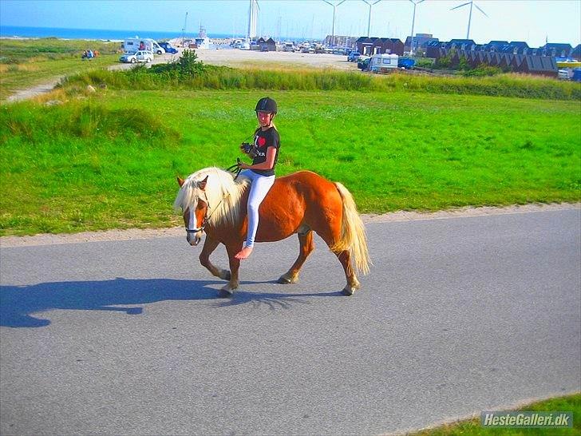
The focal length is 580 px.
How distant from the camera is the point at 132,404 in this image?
14.9ft

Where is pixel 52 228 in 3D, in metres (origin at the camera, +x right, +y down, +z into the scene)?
(-3.48, 0.16, 8.48)

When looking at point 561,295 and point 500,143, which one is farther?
point 500,143

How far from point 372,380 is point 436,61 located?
70.2 metres

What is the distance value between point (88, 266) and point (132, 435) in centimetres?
348

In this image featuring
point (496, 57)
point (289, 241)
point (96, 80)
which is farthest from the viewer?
point (496, 57)

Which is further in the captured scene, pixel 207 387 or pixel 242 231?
pixel 242 231

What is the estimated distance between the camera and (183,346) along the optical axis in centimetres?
543

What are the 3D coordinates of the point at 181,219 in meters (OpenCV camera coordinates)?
(-1.75, 0.02, 9.30)

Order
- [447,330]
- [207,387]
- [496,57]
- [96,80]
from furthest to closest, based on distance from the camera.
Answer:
[496,57] > [96,80] > [447,330] > [207,387]

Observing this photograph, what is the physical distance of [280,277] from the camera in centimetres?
711

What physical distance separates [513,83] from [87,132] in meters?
31.1

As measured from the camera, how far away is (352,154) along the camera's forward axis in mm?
14648

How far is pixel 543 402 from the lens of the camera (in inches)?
189

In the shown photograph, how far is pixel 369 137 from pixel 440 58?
191 ft

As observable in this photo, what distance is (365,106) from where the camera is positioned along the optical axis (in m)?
25.3

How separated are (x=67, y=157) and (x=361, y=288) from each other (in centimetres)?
806

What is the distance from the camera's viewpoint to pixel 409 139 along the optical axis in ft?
56.3

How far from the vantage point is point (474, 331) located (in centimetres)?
607

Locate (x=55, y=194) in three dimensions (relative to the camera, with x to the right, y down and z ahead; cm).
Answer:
(-413, -41, 1020)

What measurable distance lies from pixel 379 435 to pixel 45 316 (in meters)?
3.58

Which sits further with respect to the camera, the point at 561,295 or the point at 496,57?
the point at 496,57

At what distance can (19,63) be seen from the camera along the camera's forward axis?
52.5 metres
